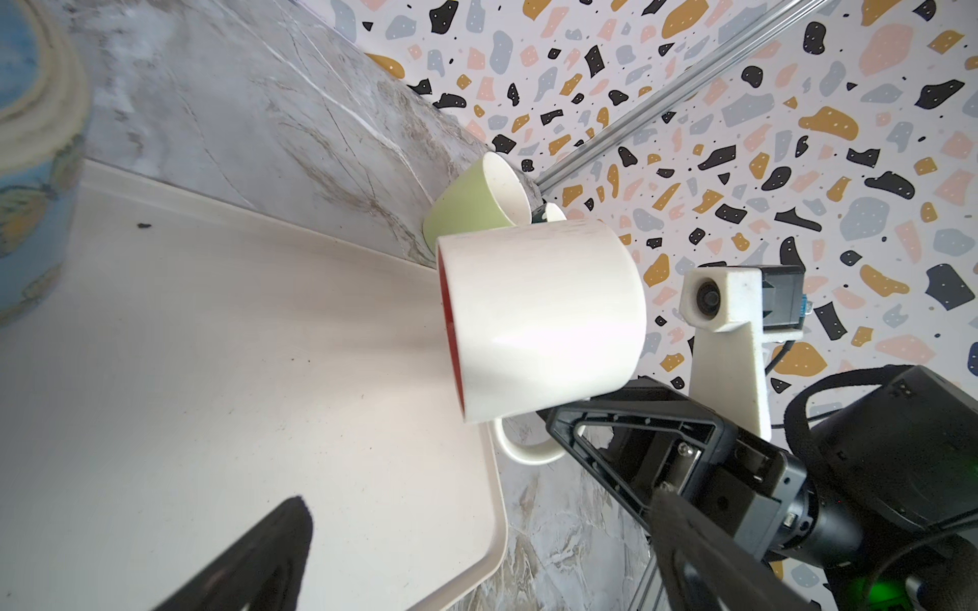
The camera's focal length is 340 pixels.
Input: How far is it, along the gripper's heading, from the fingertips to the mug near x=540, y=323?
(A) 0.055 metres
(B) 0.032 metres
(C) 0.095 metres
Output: A
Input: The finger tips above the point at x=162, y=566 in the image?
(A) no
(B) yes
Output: B
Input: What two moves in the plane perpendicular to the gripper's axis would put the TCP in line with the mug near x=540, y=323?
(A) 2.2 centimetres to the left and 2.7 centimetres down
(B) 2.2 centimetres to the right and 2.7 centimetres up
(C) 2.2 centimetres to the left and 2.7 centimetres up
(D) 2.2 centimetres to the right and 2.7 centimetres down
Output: B
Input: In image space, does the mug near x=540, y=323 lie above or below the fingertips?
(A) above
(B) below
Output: A
